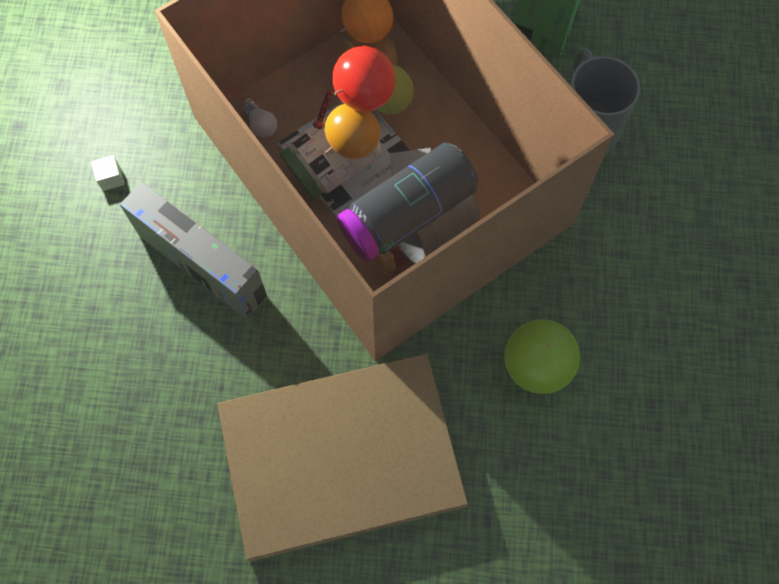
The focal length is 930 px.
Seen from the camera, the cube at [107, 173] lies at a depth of 113.6 cm.
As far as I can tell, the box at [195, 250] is 103.5 cm from the camera.
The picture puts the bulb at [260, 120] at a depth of 115.3 cm.
